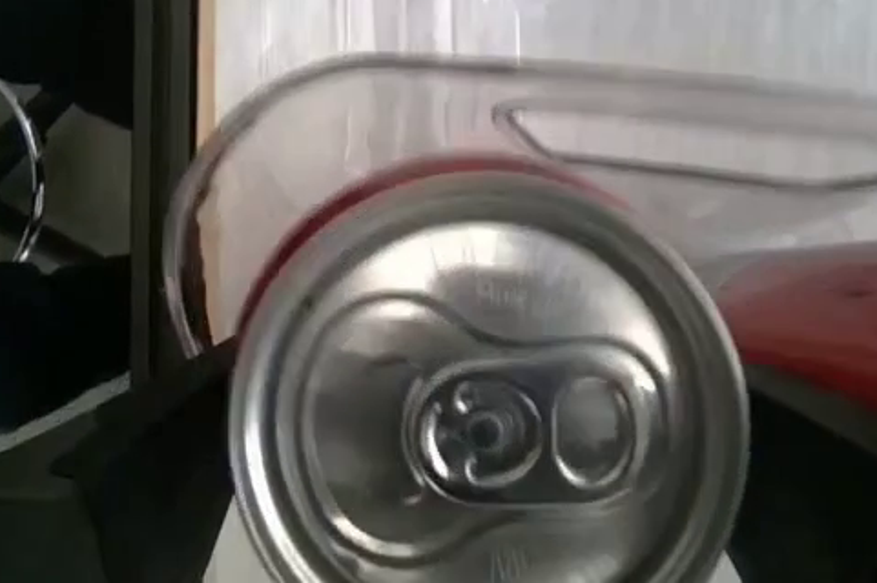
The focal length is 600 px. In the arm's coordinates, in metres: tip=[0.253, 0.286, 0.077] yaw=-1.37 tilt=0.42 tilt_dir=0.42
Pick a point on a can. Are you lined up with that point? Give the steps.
Can: at (491, 403)
Going straight down, the gripper lands at: (459, 359)
Offset right in the image ~ 0.005 m
Offset up in the image ~ -0.002 m
Image right, in the arm's axes = (cos(yaw), sin(yaw)) = (cos(-1.37), sin(-1.37)) = (0.199, -0.980)
Image up, in the arm's axes = (-sin(yaw), cos(yaw)) = (0.980, 0.199)
Move = offset right * image right + offset up * image up = 0.005 * (0.199, -0.980) + (-0.002) * (0.980, 0.199) = (-0.001, -0.005) m
Target = tip + move = (0.253, 0.286) + (-0.001, -0.005) = (0.252, 0.281) m
Distance to move = sqrt((-0.001)**2 + (-0.005)**2) = 0.005 m
Lined up (within 0.02 m)? 0.005 < 0.02, so yes
